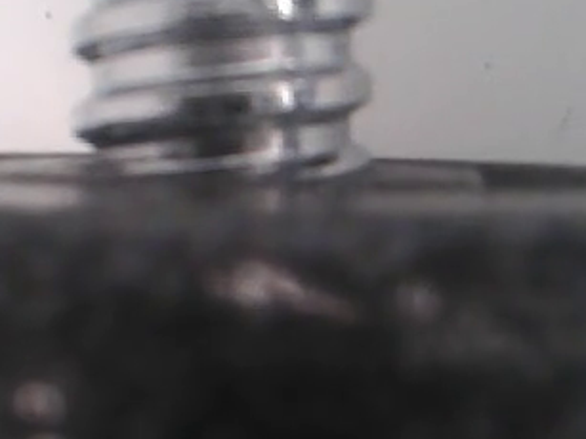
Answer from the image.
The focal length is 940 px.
How far do you reckon the surface at (539, 84) is from the surface at (562, 4)?
Roughly 0.009 meters
What distance separates the surface at (533, 14) from the camera?
Roughly 0.110 meters
distance camera the surface at (495, 151)
Roughly 0.112 meters
